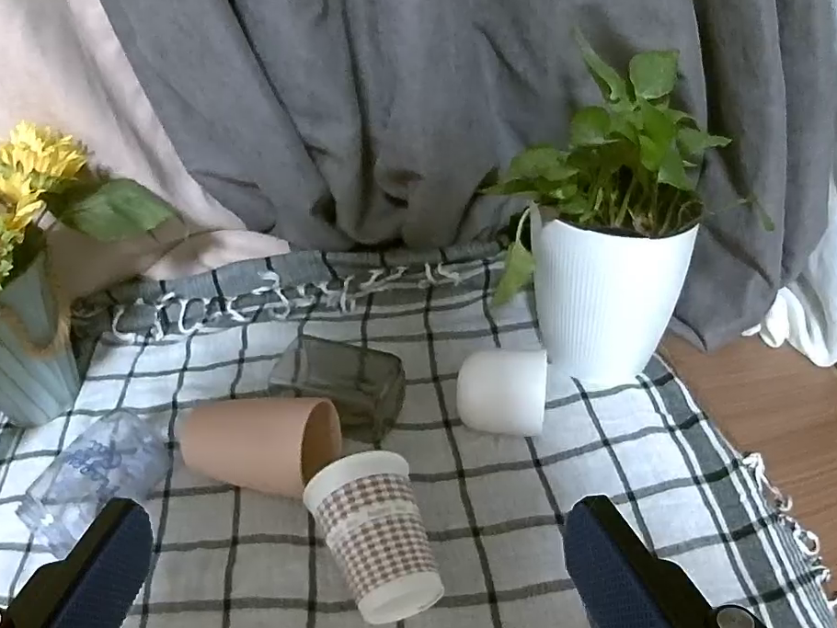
Suppose the image is a map with north at the top. Is the checked paper cup located at (381, 542) north of the sunflower vase? -> No.
If the sunflower vase and the small white cup located at (500, 393) are sorted by x with reverse=False, which ends up last, the small white cup located at (500, 393) or the sunflower vase? -> The small white cup.
A vertical line starts at the photo's centre and slides sideways. To cross the tan cup located at (261, 445) before reaching a side edge, which way should it slide, left or right? -> Left.
Measuring horizontal pixel position from the image's left edge, is the sunflower vase nearer to that edge than the small white cup located at (500, 393)? -> Yes.
If the tan cup located at (261, 445) were pushed to the left in the image, would it end up nearer the photo's centre? -> No.
If the image is read out row by row starting from the top, is the sunflower vase reached before the checked paper cup located at (381, 542)? -> Yes.
